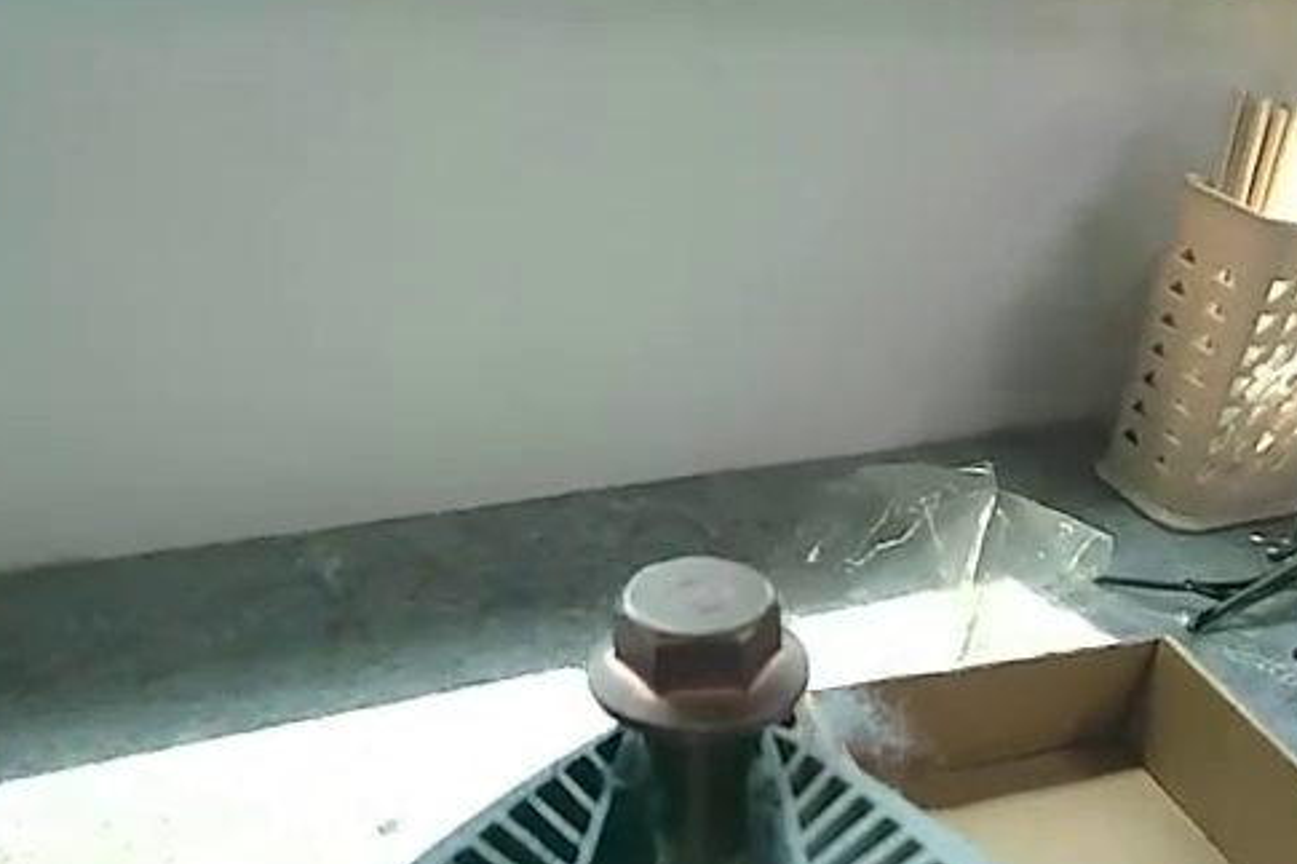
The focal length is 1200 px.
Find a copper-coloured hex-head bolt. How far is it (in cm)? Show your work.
Location: (701, 656)
Edges: (608, 644), (798, 644)
Size in pixels = 798 - 608 = 190 px
Physical size ≈ 1.9 cm
Distance from the camera = focal length * physical size / size in pixels = 1200 * 1.9 / 190 = 12.0 cm
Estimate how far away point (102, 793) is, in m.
0.38
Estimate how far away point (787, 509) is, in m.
0.58
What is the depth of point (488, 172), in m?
0.47
